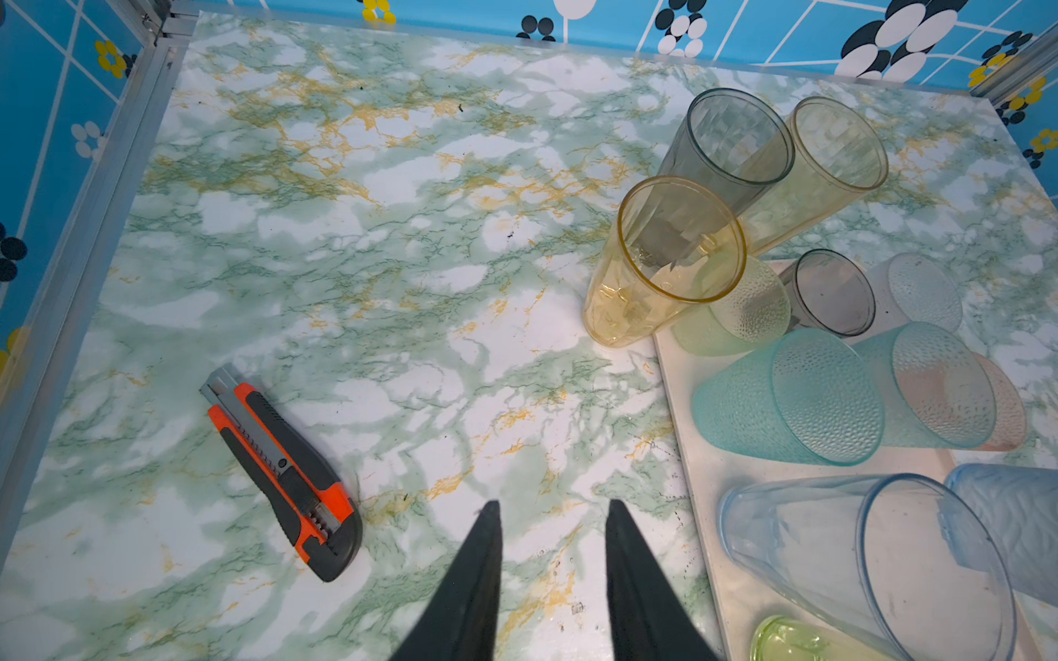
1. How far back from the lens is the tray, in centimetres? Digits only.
31.7
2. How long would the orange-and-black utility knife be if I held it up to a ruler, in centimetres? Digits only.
16.5
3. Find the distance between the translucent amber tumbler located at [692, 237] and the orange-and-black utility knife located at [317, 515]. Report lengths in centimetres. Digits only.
32.1
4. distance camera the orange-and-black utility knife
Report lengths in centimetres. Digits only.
25.5
